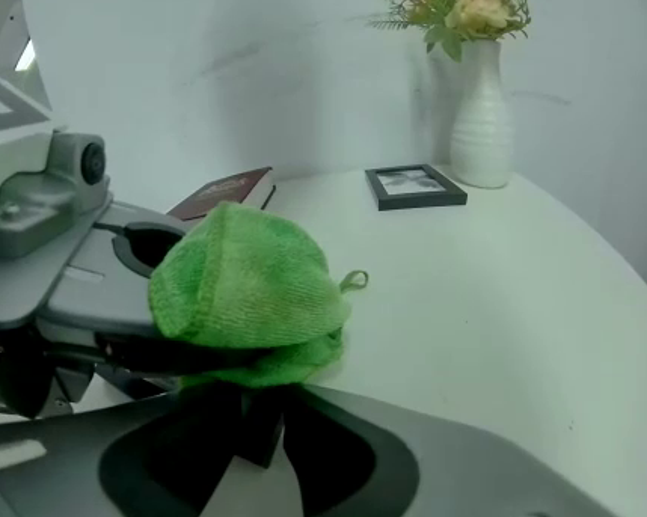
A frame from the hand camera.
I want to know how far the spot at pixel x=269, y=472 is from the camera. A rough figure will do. The distance between the lens and the spot at pixel x=269, y=472 is 77 millimetres.
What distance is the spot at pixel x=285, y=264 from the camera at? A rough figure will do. Looking through the camera, the spot at pixel x=285, y=264 is about 89 millimetres away.
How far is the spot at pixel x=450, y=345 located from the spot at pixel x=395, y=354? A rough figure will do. In the real scene, the spot at pixel x=450, y=345 and the spot at pixel x=395, y=354 are separated by 34 millimetres, point to point.
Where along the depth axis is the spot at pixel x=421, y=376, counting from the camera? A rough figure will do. The spot at pixel x=421, y=376 is at a depth of 116 millimetres.
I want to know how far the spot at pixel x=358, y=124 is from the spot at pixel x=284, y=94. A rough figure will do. distance from the spot at pixel x=358, y=124 to the spot at pixel x=284, y=94 is roughly 156 millimetres
